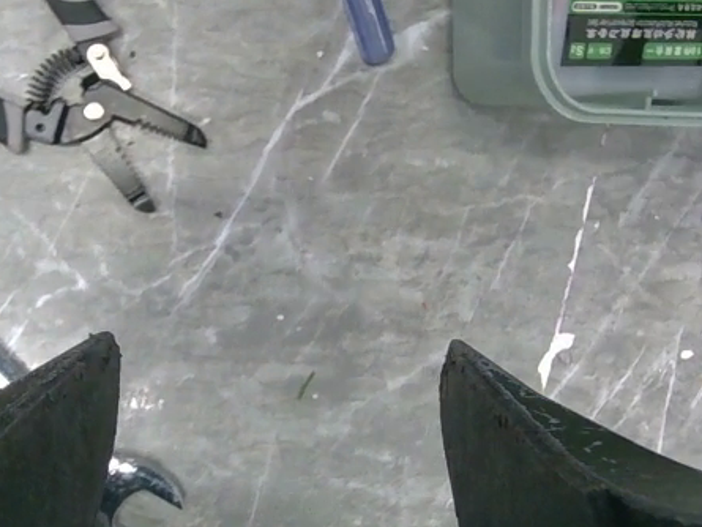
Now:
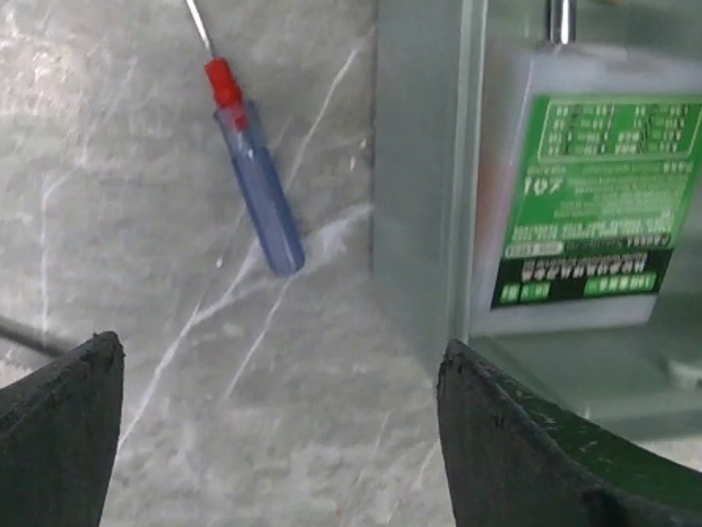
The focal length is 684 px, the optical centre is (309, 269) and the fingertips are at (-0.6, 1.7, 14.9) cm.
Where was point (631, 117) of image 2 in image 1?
out of view
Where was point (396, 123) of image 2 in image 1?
out of view
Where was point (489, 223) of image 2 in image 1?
out of view
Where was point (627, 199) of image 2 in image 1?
out of view
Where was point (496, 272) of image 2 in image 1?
[564, 26]
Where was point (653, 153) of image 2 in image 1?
out of view
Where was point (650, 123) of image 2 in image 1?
out of view
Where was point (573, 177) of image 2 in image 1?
out of view
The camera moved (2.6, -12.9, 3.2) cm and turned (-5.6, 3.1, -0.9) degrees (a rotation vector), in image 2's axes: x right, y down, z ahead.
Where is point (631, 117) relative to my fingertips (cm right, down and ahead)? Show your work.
Same point in image 1: out of view, so can't triangulate
Estimated depth ≈ 23.1 cm
Right of the camera = (x − centre x) × depth / focal length = (631 − 309) × 23.1 / 684 = 10.9 cm
Down from the camera = (y − centre y) × depth / focal length = (117 − 269) × 23.1 / 684 = -5.1 cm
From the fingertips = (right, down, depth) − fingertips = (10.9, -5.1, 23.1) − (-0.6, 1.7, 14.9) = (11.5, -6.8, 8.2) cm
Would closing now pinch that exact spot? no
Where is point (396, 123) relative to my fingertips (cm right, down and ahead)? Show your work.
Same point in image 1: out of view, so can't triangulate
Estimated depth ≈ 24.3 cm
Right of the camera = (x − centre x) × depth / focal length = (396 − 309) × 24.3 / 684 = 3.1 cm
Down from the camera = (y − centre y) × depth / focal length = (123 − 269) × 24.3 / 684 = -5.2 cm
From the fingertips = (right, down, depth) − fingertips = (3.1, -5.2, 24.3) − (-0.6, 1.7, 14.9) = (3.7, -6.9, 9.4) cm
Would closing now pinch that exact spot? no
